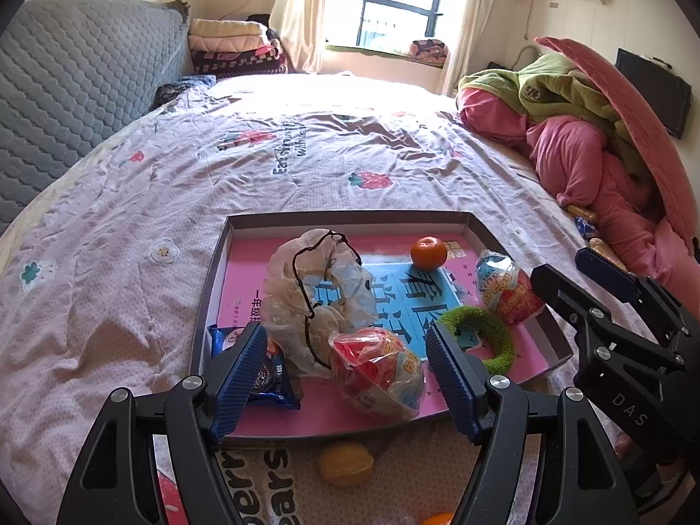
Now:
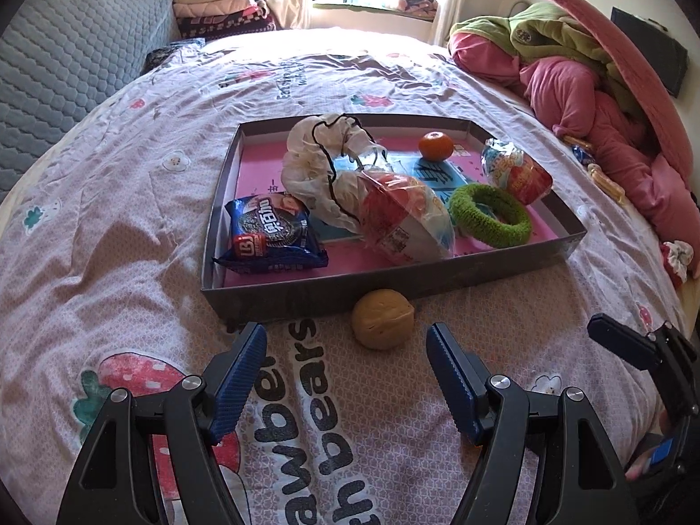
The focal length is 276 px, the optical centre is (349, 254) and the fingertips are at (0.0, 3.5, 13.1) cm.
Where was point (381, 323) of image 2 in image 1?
[341, 474]
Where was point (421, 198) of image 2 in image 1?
[391, 368]
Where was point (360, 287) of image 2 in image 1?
[327, 438]
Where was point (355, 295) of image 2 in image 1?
[323, 441]
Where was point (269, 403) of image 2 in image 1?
[246, 516]
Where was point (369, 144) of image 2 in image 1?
[353, 271]
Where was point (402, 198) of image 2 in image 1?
[370, 372]
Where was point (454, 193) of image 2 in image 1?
[441, 315]
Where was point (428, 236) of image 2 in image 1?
[394, 403]
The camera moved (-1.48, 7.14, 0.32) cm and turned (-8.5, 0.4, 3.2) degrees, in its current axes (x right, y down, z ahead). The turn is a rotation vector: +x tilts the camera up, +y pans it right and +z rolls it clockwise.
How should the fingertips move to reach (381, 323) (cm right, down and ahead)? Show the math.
In image 1: (341, 474)
Lens distortion: too large to triangulate
Depth by eye ≈ 13.3 cm
Right of the camera = (x - centre x) × depth / focal length = (381 - 349) × 13.3 / 276 = 1.5 cm
Down from the camera = (y - centre y) × depth / focal length = (323 - 254) × 13.3 / 276 = 3.3 cm
Offset = (right, down, depth) - fingertips = (1.5, 3.3, 13.3) - (0.0, 3.5, 13.1) = (1.5, -0.2, 0.2) cm
Between the fingers? yes
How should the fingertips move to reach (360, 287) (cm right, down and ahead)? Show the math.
In image 1: (327, 438)
Lens distortion: too large to triangulate
Depth by eye ≈ 14.7 cm
Right of the camera = (x - centre x) × depth / focal length = (360 - 349) × 14.7 / 276 = 0.6 cm
Down from the camera = (y - centre y) × depth / focal length = (287 - 254) × 14.7 / 276 = 1.8 cm
Offset = (right, down, depth) - fingertips = (0.6, 1.8, 14.7) - (0.0, 3.5, 13.1) = (0.6, -1.7, 1.6) cm
Between the fingers? no
